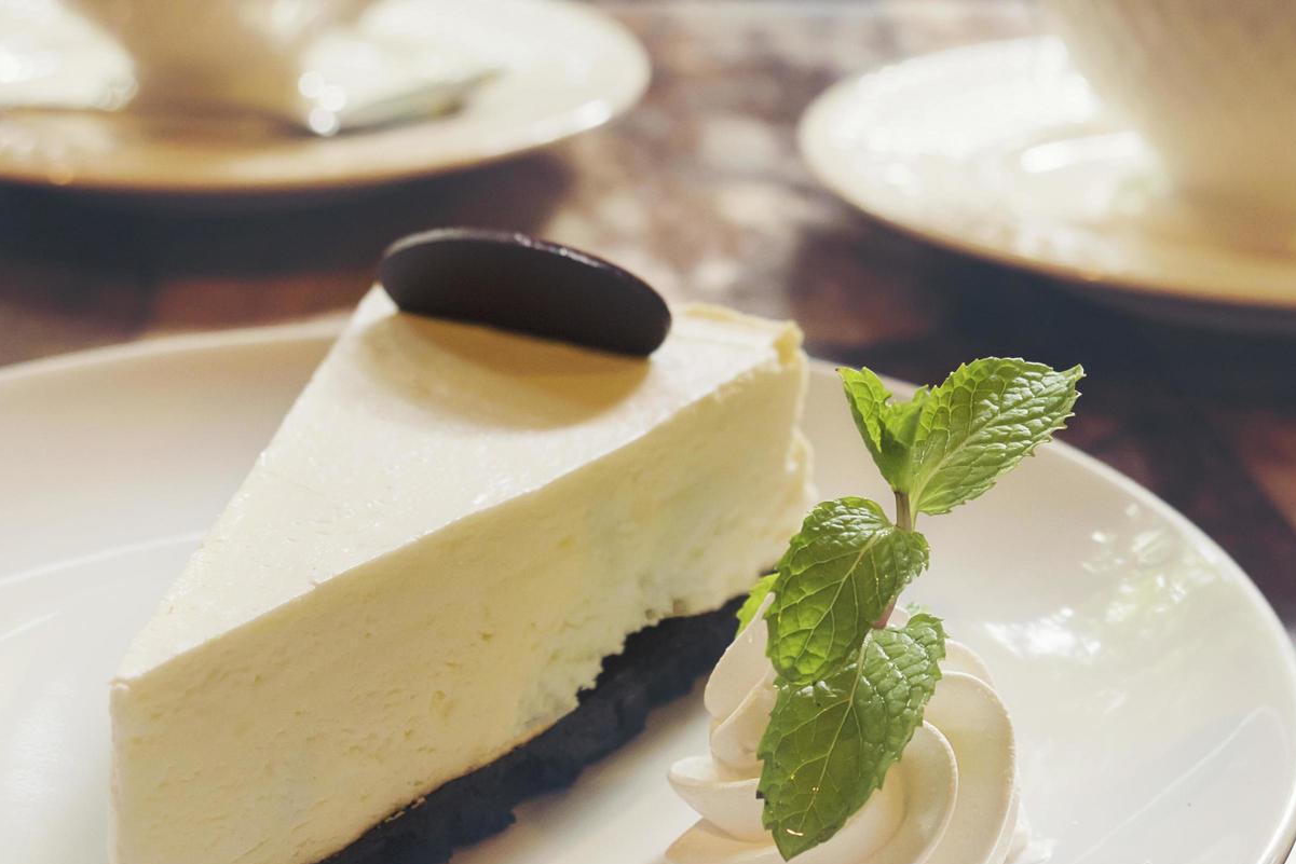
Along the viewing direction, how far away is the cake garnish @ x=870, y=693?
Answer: 0.208m, roughly.
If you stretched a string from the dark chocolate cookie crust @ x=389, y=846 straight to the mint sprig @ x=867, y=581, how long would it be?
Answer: It comes to 0.062m.
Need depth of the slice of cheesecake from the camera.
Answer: The depth is 0.232m.
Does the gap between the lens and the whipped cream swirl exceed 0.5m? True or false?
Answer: False.
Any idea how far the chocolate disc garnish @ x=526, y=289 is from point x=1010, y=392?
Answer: 0.068m
